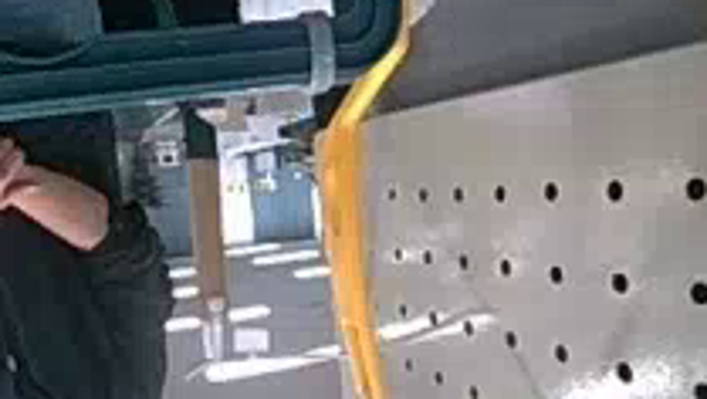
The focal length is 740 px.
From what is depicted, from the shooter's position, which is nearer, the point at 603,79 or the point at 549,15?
the point at 603,79

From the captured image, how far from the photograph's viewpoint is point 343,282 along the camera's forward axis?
23.0cm

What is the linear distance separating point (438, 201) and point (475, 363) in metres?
0.072

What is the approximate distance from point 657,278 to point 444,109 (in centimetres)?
12.4

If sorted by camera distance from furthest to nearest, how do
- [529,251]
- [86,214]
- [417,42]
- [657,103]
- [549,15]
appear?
[86,214], [417,42], [549,15], [529,251], [657,103]

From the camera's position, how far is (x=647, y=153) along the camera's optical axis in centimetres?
22.7

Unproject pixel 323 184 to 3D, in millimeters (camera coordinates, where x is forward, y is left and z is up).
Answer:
(231, 10, 4)

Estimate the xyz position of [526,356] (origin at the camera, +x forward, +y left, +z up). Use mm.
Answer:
(287, -65, -61)

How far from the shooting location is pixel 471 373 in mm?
322

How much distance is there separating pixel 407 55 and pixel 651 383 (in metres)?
0.239

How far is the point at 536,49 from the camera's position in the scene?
0.319 meters

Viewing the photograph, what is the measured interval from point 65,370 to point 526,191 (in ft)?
3.200

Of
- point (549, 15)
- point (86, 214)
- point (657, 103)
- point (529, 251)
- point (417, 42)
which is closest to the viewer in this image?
point (657, 103)

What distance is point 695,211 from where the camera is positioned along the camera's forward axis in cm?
21.4

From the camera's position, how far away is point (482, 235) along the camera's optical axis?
12.04 inches

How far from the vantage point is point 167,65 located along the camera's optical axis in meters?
0.140

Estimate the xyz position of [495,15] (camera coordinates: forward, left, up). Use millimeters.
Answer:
(344, -61, 81)

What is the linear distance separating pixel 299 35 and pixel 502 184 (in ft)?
0.525

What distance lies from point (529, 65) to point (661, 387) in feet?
0.486

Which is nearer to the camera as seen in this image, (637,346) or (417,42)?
(637,346)

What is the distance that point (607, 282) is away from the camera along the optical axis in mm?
246

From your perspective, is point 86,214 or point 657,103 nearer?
point 657,103

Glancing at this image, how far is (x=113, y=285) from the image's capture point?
1.096 meters
